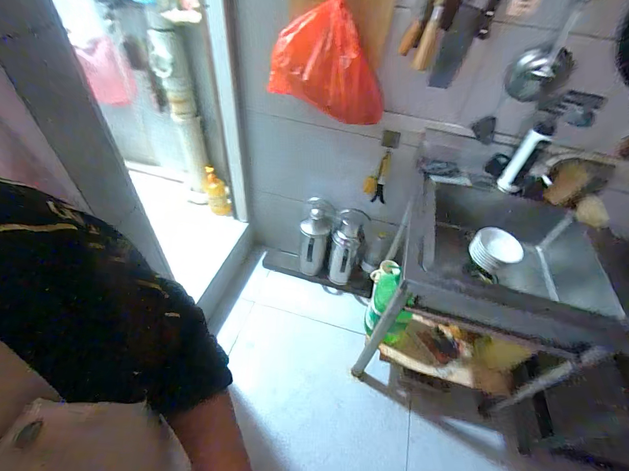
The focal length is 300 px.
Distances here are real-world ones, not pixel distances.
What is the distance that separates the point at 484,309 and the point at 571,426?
0.668 meters

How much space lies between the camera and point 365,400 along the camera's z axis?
1.306 m

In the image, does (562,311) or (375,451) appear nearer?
(562,311)

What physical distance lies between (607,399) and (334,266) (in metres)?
1.101

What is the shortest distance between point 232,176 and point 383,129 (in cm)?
82.0

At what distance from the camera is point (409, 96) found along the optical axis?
1010mm

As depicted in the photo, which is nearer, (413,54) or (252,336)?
(413,54)

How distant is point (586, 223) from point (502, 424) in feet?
2.656

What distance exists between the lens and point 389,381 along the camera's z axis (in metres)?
1.332

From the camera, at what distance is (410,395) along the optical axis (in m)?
1.306

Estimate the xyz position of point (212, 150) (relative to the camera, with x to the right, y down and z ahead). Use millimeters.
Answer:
(-517, -429, 1537)

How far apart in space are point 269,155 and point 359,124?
478 mm

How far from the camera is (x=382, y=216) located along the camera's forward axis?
1.357 meters

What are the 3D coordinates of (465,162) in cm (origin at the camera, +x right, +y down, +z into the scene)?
(53.7, -25.8, 108.0)

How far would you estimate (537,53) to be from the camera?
0.836 meters

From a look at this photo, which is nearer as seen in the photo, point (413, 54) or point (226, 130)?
point (413, 54)

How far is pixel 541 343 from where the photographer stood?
0.847m

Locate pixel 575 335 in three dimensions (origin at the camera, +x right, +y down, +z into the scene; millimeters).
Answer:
(660, 254, 770)

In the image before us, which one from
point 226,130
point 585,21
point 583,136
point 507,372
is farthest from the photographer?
point 226,130

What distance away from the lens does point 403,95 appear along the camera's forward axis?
3.327ft

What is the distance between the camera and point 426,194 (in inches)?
46.44

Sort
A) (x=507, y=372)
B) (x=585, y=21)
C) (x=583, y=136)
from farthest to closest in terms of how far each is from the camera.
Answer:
(x=507, y=372) → (x=583, y=136) → (x=585, y=21)

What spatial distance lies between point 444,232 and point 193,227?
1.368 meters
